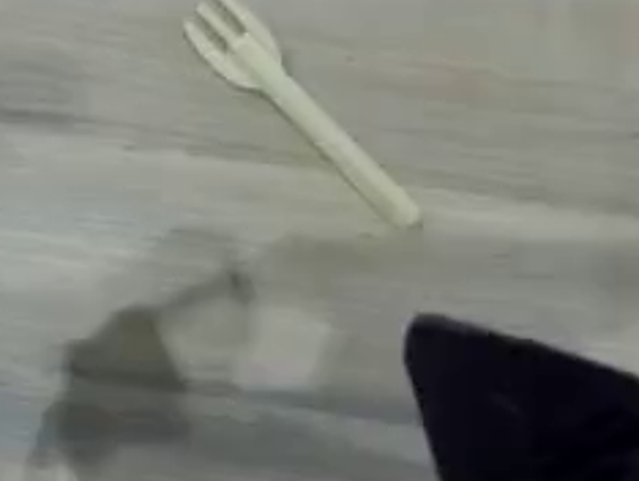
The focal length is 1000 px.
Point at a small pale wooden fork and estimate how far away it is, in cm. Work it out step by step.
Pixel: (299, 105)
Edge pixels: (197, 4), (417, 225)
Size in the image = √((417 - 197)² + (225 - 4)²) = 312 px
Physical size ≈ 11.4 cm
Distance from the camera = focal length · physical size / size in the image = 1000 · 11.4 / 312 = 36.5 cm
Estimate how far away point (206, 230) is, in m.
0.371
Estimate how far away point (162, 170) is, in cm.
37.2
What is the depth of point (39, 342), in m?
0.374
